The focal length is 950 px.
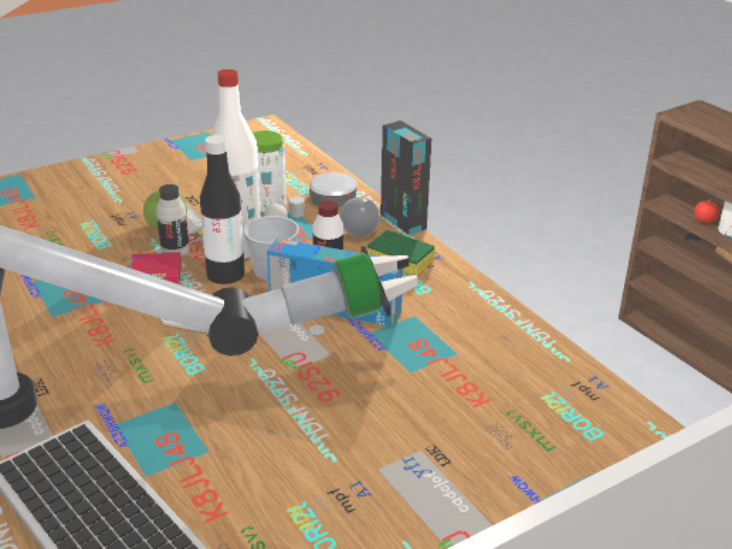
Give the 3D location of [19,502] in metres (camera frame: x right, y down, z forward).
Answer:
(-0.387, 0.255, 1.074)

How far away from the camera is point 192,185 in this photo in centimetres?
174.6

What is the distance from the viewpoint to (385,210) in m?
1.65

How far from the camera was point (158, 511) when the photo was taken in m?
1.06

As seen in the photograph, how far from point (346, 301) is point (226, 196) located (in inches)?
12.05

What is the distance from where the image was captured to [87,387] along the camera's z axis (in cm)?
126.3

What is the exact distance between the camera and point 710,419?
0.96 meters

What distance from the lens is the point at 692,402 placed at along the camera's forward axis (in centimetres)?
270.9

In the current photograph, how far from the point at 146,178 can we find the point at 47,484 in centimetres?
79.4

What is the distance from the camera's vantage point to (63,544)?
1022mm

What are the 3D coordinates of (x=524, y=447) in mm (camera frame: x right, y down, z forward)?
(195, 213, 1179)

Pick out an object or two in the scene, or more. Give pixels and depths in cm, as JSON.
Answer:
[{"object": "jar", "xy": [271, 169], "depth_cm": 161.2}, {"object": "ball", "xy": [359, 216], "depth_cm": 155.5}, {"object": "bottle", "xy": [222, 217], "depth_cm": 141.0}, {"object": "box", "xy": [405, 176], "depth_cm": 156.1}]

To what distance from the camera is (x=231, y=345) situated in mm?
1181

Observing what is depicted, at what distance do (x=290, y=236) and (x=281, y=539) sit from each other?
1.866ft

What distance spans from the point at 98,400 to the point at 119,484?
174 mm
